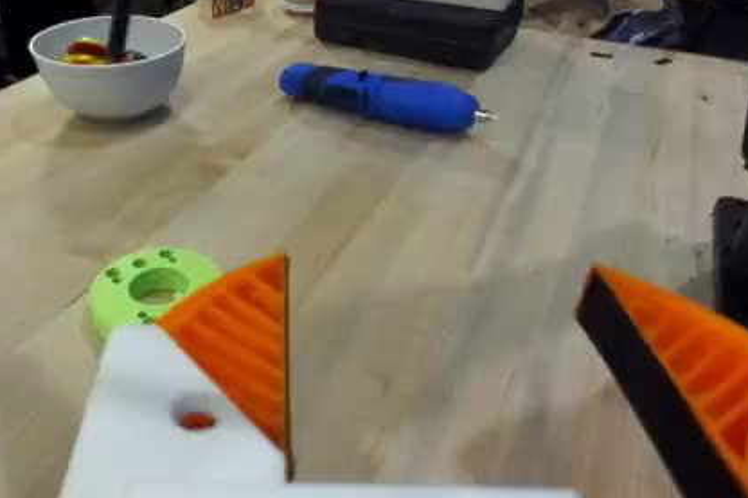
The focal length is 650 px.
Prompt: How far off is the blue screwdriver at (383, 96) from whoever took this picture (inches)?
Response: 25.2 inches.

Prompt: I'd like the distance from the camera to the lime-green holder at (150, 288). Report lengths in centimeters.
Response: 43.7 centimeters.

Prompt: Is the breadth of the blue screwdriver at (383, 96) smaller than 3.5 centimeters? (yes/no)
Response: No.

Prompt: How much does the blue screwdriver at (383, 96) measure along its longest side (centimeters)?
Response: 20.9 centimeters.

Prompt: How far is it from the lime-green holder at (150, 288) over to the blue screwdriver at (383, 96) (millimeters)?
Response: 329 millimeters.

